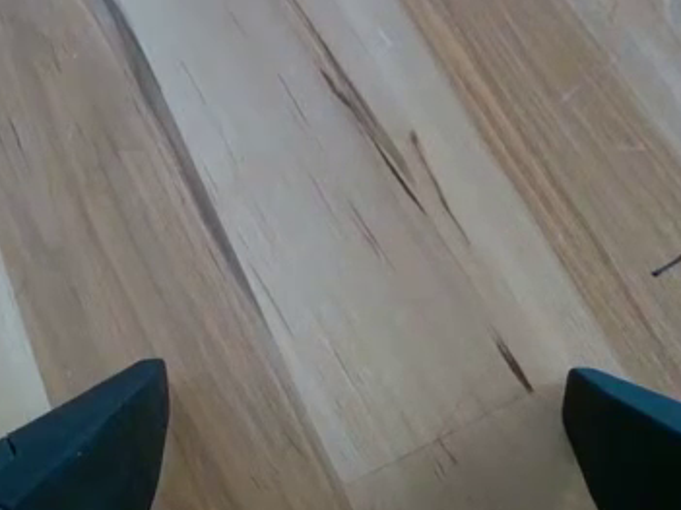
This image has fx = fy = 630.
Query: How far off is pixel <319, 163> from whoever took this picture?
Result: 13.4 centimetres.
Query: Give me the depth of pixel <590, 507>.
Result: 10.9 centimetres.
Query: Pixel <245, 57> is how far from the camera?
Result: 14.4 centimetres.
